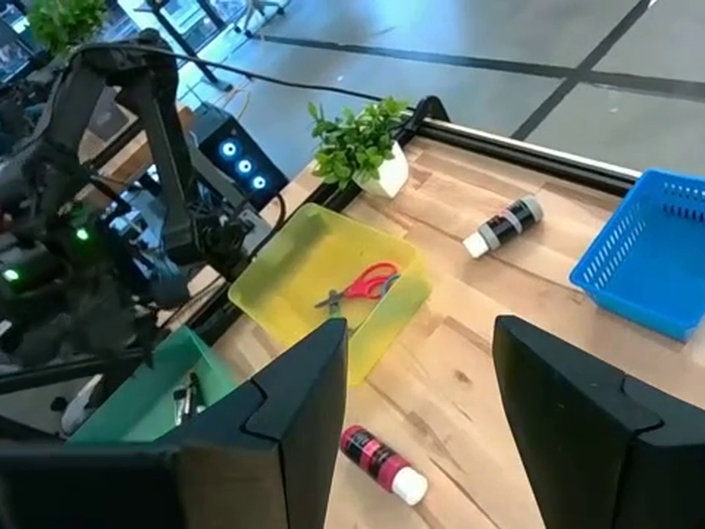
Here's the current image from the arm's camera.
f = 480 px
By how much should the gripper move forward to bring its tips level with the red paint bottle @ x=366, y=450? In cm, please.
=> 28.2 centimetres.
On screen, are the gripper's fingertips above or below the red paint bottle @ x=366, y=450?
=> Above.
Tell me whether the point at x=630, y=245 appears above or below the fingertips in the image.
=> Above.
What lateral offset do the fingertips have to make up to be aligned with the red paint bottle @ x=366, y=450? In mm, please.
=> 30 millimetres to the left.
